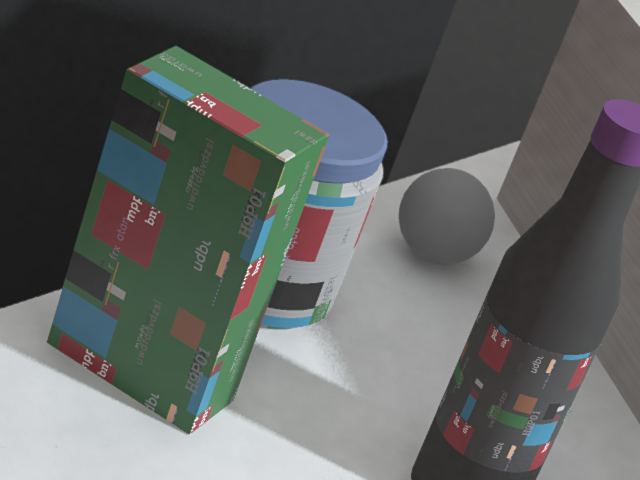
the box width (real) = 4 inches
the box tip-to-tip length = 7 inches
true width of the ball = 2 inches
depth at the bottle = 38 inches
closer: the ball or the box = The box
